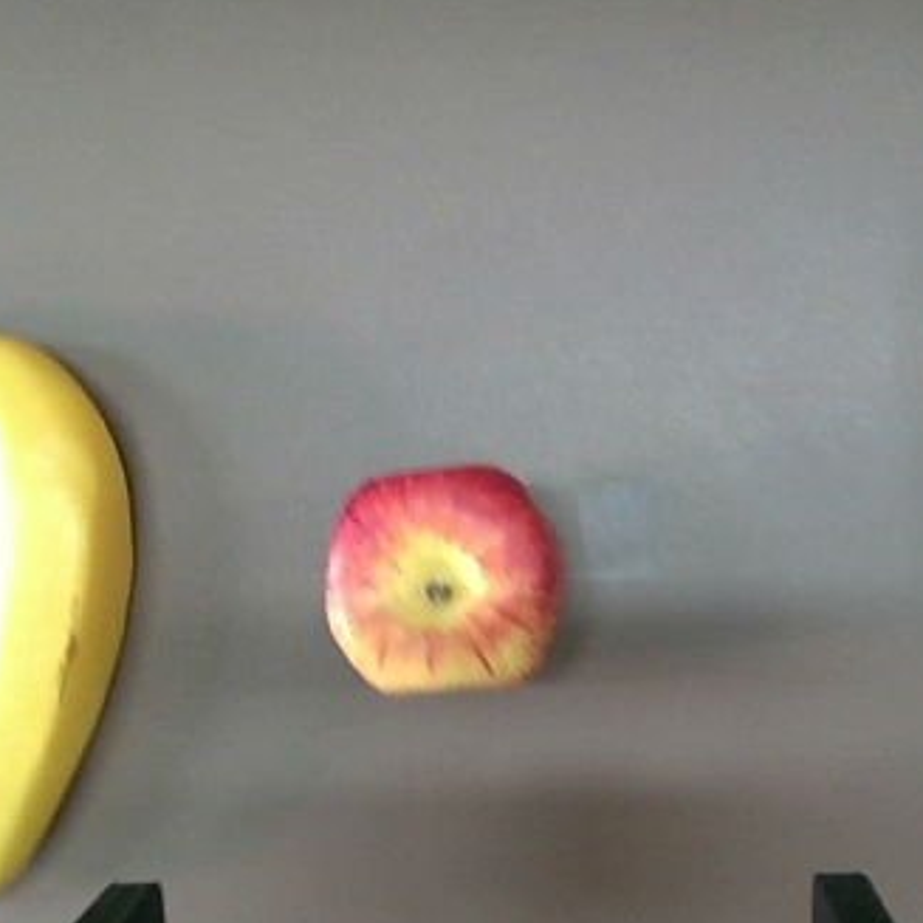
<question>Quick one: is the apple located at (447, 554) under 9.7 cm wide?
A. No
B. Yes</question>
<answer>B</answer>
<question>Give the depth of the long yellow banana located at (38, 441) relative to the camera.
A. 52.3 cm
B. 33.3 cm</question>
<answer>B</answer>
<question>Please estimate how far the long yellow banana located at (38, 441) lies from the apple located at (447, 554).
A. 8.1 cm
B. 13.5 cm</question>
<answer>B</answer>
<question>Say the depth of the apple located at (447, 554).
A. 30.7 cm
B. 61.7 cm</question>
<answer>A</answer>
